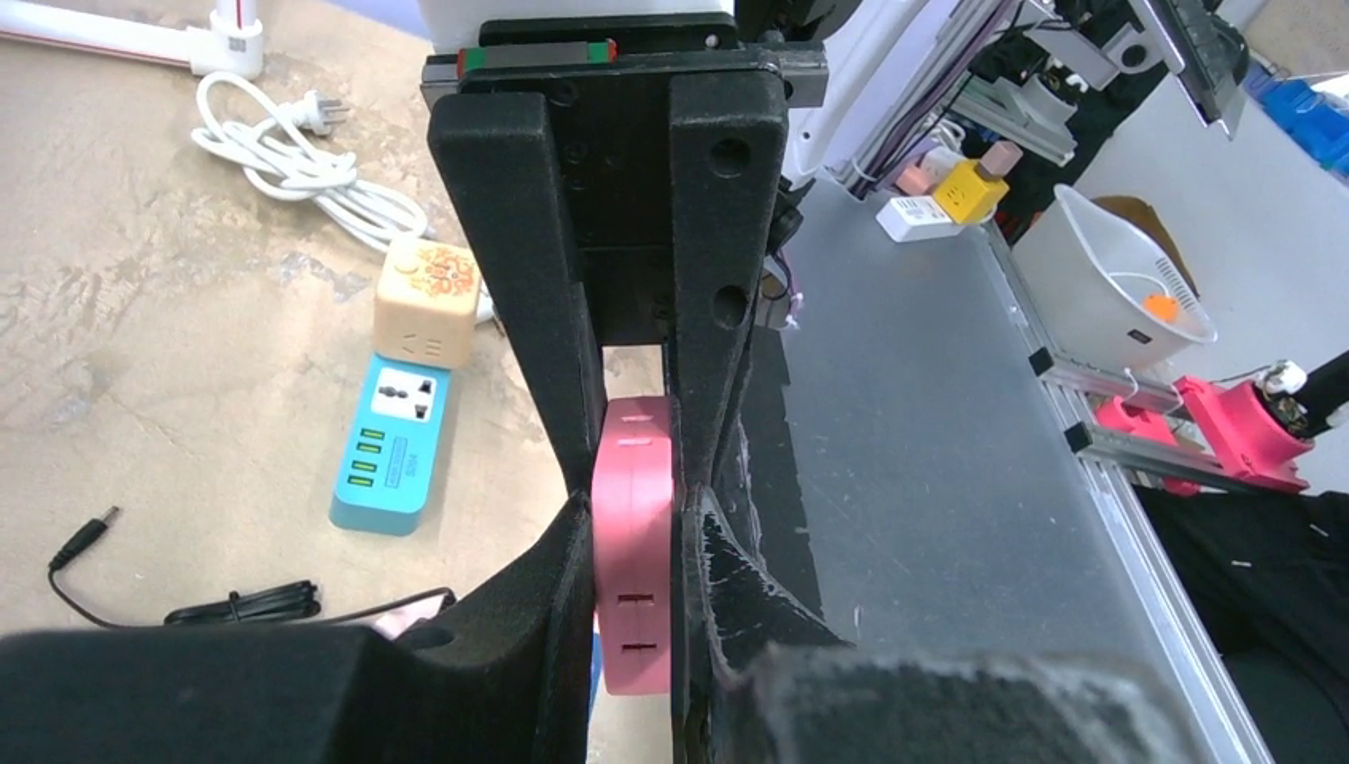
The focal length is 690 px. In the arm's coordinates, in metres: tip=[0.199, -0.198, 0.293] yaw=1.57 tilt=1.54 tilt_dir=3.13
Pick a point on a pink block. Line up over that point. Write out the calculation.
Pink block: pixel (633, 462)
Where the gripper would land: (648, 500)
Offset right in the image ≈ -0.007 m
Offset up in the image ≈ 0.003 m
Image right, in the arm's axes = (cos(yaw), sin(yaw)) = (cos(1.57), sin(1.57)) = (0.001, 1.000)
Image up, in the arm's axes = (-sin(yaw), cos(yaw)) = (-1.000, 0.001)
Move = offset right × image right + offset up × image up = -0.007 × (0.001, 1.000) + 0.003 × (-1.000, 0.001) = (-0.003, -0.007) m
New position = tip + move = (0.199, -0.198) + (-0.003, -0.007) = (0.196, -0.205) m
Length of the move = √((-0.003)² + (-0.007)²) = 0.008 m
Already lined up (within 0.02 m)? 0.008 < 0.02, so yes
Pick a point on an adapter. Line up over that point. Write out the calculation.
Adapter: pixel (380, 492)
Where the gripper would land: (648, 500)
Offset right in the image ≈ -0.069 m
Offset up in the image ≈ 0.124 m
Image right, in the arm's axes = (cos(yaw), sin(yaw)) = (cos(1.57), sin(1.57)) = (0.001, 1.000)
Image up, in the arm's axes = (-sin(yaw), cos(yaw)) = (-1.000, 0.001)
Move = offset right × image right + offset up × image up = -0.069 × (0.001, 1.000) + 0.124 × (-1.000, 0.001) = (-0.124, -0.069) m
New position = tip + move = (0.199, -0.198) + (-0.124, -0.069) = (0.075, -0.267) m
Length of the move = √((-0.124)² + (-0.069)²) = 0.142 m
Already lined up (within 0.02 m)? 0.142 ≥ 0.02, so no
